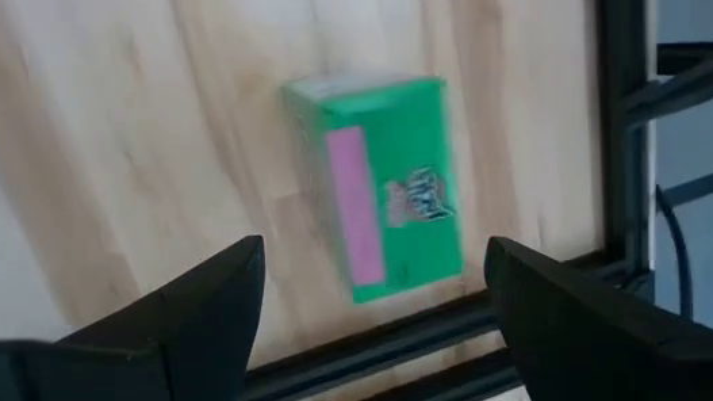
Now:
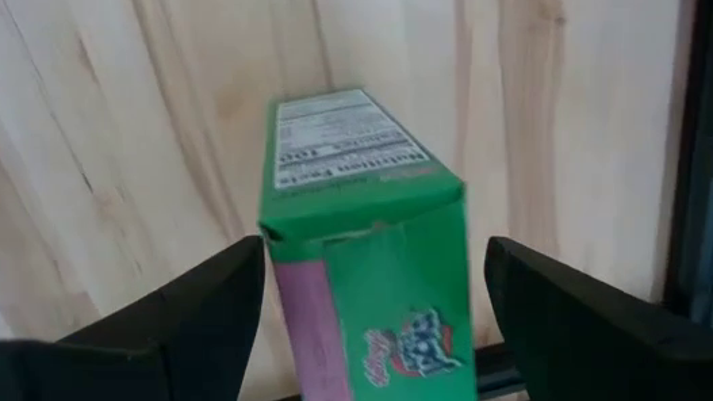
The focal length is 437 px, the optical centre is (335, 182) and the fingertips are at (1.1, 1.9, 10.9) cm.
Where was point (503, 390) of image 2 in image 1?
[484, 329]
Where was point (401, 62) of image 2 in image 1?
[380, 49]
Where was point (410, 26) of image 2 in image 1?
[386, 22]
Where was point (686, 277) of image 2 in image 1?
[619, 220]
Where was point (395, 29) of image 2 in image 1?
[375, 23]
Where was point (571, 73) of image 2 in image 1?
[511, 51]
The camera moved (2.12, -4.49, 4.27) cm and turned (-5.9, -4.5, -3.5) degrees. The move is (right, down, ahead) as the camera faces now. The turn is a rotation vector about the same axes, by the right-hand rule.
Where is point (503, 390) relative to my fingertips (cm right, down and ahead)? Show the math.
Match in image 1: (484, 329)
Lens distortion: small
Without the rotation = (484, 329) rotated by (5.9, 4.5, 3.5) degrees = (510, 294)
Disparity in y = 294 − 390 = -96 px
Pixels from centre = 294 − 182 = 112 px
Depth = (focal length × move down − pixels from centre × move ahead) / disparity = (437 × (-4.49) − 112 × 4.27) / (-96) = (-1962.13 − 478.24) / (-96) = -2440.37 / (-96) = 25.4 cm
Right of the camera ≈ 9.9 cm
Down from the camera ≈ 12.2 cm
Offset = (right, down, depth) − fingertips = (9.9, 12.2, 25.4) − (1.1, 1.9, 10.9) = (8.8, 10.3, 14.5) cm
If I closed now, would that point be between the fingertips? no
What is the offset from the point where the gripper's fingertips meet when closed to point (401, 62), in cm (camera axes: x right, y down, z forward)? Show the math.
Match in image 1: (380, 49)
Lens distortion: small
Without the rotation = (380, 49) rotated by (5.9, 4.5, 3.5) degrees = (427, 0)
Disparity in y = 0 − 62 = -62 px
Pixels from centre = 0 − 182 = -182 px
Depth = (focal length × move down − pixels from centre × move ahead) / disparity = (437 × (-4.49) − (-182) × 4.27) / (-62) = (-1962.13 − (-777.14)) / (-62) = -1184.99 / (-62) = 19.1 cm
Right of the camera = (x − centre x) × depth / focal length = (401 − 335) × 19.1 / 437 = 2.9 cm
Down from the camera = (y − centre y) × depth / focal length = (62 − 182) × 19.1 / 437 = -5.2 cm
Offset = (right, down, depth) − fingertips = (2.9, -5.2, 19.1) − (1.1, 1.9, 10.9) = (1.8, -7.1, 8.2) cm
If I closed now, would that point be between the fingertips? no
